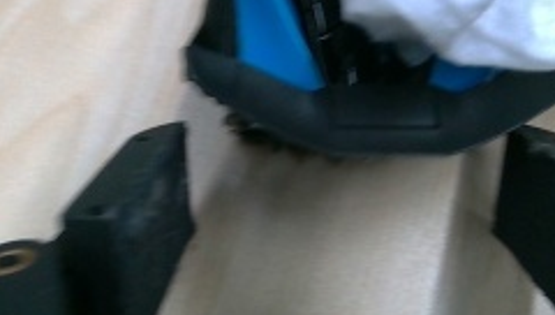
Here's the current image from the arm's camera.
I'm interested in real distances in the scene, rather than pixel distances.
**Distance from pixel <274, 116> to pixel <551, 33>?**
My estimate is 1.8 in.

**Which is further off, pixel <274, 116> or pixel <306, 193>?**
I think pixel <306, 193>.

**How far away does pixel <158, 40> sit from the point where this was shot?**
Somewhere near 5.1 in.

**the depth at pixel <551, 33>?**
The camera is 2.8 in from pixel <551, 33>.

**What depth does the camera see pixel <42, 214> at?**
Depth: 4.5 in.

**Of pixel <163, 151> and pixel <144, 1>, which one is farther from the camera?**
Pixel <144, 1> is farther.

